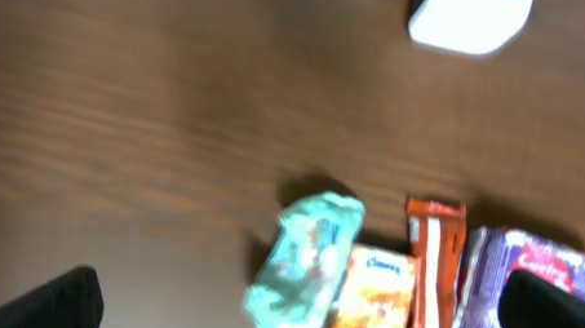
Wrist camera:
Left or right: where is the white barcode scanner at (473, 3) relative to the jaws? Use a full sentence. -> To grasp the white barcode scanner at (473, 3), the jaws have to slide right.
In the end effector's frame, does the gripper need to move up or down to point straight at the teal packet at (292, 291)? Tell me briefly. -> You'd move down.
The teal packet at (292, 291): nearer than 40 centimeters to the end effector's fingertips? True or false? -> true
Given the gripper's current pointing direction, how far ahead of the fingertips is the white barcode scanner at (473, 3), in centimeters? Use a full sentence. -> Projected onto the approach axis, the distance from the fingertips to the white barcode scanner at (473, 3) comes to 26.9 centimeters.
